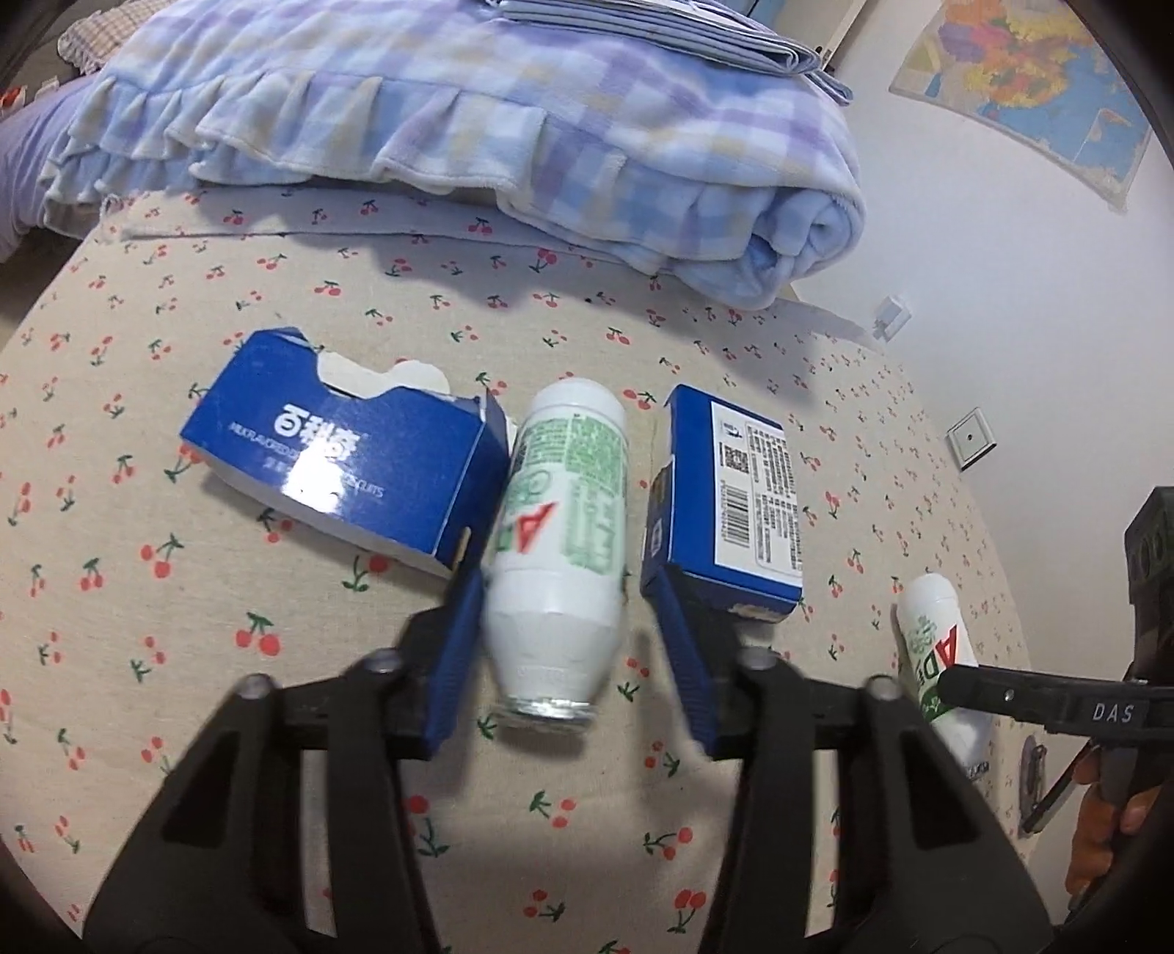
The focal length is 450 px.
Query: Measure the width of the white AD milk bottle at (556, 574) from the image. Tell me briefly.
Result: About 3.4 cm across.
